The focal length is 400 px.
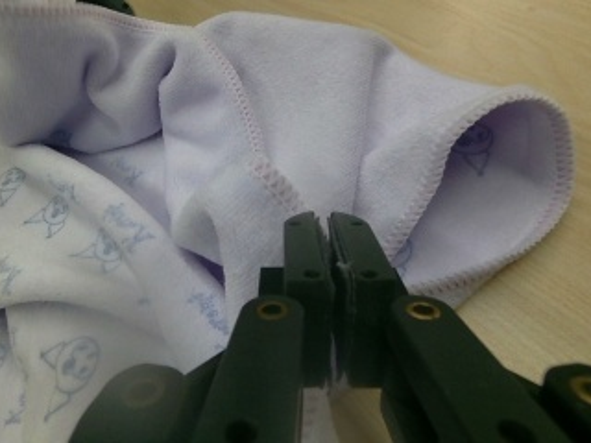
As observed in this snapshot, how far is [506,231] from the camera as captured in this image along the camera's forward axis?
0.13 meters

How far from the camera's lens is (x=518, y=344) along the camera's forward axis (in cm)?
12.6

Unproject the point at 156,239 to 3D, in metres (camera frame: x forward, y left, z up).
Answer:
(0.157, 0.055, -0.007)

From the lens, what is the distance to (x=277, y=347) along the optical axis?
0.06 m

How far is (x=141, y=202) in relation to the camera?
0.18 metres

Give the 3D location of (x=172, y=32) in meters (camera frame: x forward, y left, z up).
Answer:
(0.185, 0.057, 0.088)

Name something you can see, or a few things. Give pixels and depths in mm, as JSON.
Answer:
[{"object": "open cuff", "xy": [508, 139], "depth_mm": 150}]

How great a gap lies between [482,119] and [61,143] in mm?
205

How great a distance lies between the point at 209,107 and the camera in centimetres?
17.3

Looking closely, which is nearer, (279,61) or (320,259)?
(320,259)

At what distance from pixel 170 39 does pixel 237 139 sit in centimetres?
6.5

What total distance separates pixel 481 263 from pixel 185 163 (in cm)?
12.2

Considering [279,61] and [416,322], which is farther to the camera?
[279,61]

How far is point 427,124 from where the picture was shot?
131 millimetres

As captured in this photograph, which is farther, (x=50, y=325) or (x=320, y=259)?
(x=50, y=325)

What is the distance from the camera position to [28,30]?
0.17m

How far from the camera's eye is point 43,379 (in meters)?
0.14

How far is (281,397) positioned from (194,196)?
0.10 metres
